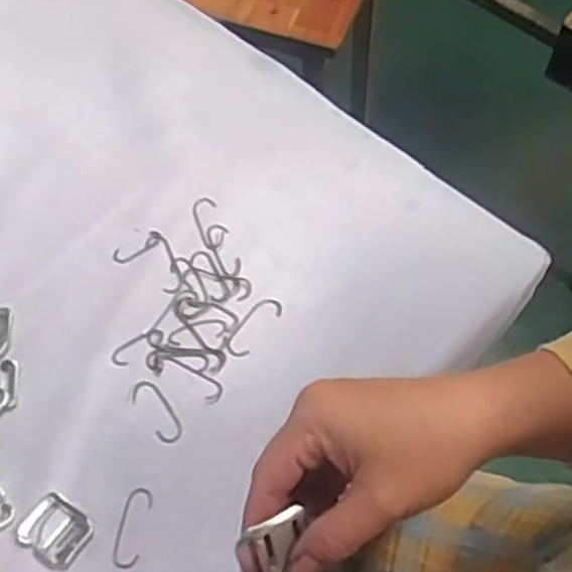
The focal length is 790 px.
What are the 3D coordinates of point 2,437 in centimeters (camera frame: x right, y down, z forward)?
(-16.4, 8.7, 47.5)

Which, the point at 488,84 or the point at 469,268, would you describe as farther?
the point at 488,84

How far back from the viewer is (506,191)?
1745mm

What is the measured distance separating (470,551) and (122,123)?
0.391 meters

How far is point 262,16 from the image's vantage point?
89.3 cm

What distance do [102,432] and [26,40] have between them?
1.096 feet

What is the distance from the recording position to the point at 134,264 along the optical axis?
0.538 metres

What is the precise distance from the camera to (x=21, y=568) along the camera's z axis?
0.441 meters

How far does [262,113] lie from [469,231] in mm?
180

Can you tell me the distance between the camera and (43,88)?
23.62 inches

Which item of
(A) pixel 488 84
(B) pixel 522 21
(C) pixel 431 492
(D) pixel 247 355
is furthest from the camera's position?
(A) pixel 488 84

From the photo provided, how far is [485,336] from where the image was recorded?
0.531 m

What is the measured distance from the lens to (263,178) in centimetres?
56.6

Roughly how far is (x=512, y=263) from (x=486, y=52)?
43.59 inches

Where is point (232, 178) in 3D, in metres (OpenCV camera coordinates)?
(-0.038, -0.077, 0.567)

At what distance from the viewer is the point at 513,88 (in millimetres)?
1589

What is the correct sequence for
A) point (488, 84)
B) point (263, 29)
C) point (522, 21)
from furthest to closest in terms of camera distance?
point (488, 84) → point (522, 21) → point (263, 29)

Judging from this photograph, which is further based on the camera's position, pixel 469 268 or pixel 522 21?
pixel 522 21

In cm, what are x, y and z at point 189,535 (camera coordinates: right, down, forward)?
(-5.3, 13.8, 45.3)

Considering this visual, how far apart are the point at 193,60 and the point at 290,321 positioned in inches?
9.35

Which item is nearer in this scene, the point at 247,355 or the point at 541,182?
the point at 247,355

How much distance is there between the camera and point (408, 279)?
54.1 centimetres

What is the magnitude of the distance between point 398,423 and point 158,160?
1.043 ft
